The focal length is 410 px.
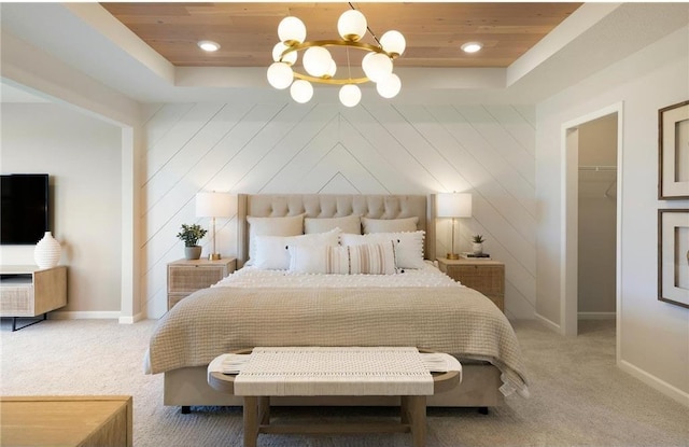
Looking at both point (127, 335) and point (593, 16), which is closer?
point (593, 16)

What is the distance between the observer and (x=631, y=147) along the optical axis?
9.86 ft

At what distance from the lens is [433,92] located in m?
3.98

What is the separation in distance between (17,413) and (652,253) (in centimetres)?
352

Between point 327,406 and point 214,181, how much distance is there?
2.88m

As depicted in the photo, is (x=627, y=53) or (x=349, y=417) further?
(x=627, y=53)

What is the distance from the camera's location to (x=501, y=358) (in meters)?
2.22

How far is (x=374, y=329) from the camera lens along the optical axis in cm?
224

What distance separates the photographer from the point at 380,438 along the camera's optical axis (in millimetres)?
2088

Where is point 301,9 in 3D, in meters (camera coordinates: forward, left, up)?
(2.69, 0.28, 1.41)

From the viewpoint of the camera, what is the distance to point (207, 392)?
2.28m

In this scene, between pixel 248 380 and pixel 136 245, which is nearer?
pixel 248 380

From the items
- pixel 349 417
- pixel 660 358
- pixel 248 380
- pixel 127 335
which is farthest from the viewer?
pixel 127 335

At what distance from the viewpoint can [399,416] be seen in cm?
233

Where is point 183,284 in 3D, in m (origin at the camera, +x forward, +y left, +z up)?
(3.87, 1.53, -0.58)

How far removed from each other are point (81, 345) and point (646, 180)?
184 inches

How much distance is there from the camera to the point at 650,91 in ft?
9.22

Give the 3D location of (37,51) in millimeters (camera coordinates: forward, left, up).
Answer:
(2949, 2223, 1246)

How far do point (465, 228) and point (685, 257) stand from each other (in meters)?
2.13

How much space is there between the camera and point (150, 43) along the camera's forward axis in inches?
130

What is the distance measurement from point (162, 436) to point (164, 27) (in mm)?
2705

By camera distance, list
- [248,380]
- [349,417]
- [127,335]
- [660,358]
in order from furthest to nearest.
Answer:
[127,335] > [660,358] > [349,417] > [248,380]

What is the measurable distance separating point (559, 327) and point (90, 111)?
4.81 m
